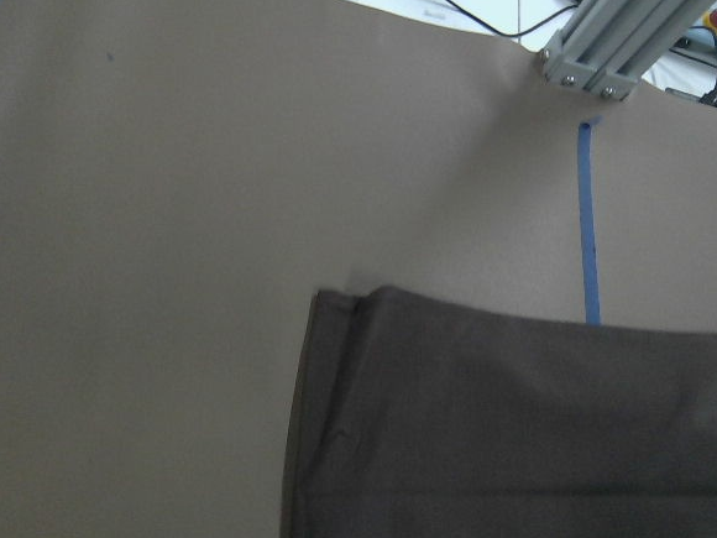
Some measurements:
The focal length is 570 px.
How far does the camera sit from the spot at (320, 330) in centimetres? around 27.6 centimeters
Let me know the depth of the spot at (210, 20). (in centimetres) around 30.8 centimeters
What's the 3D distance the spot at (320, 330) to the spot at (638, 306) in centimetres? around 19.0 centimeters
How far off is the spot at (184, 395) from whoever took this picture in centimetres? around 25.1 centimeters
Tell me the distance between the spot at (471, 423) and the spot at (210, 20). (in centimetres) around 25.0 centimeters
